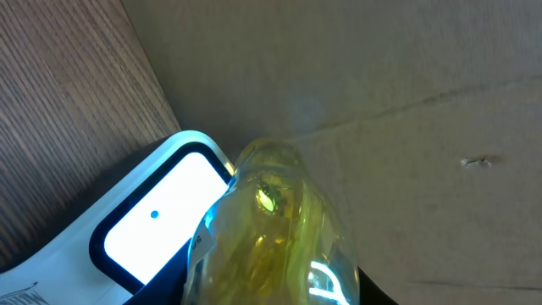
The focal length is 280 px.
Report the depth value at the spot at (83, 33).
20.8 centimeters
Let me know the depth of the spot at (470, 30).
14.8 centimeters
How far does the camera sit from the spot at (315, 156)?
22.2 centimeters
